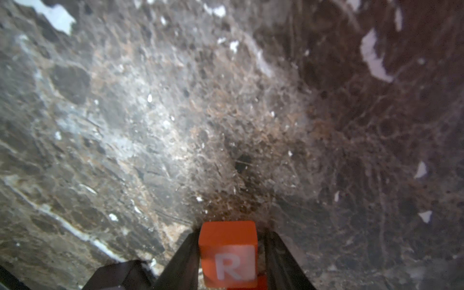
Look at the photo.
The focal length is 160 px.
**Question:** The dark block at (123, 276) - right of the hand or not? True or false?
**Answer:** False.

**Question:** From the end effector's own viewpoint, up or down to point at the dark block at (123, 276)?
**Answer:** Down.

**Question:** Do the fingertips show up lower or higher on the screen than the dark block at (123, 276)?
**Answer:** Higher.

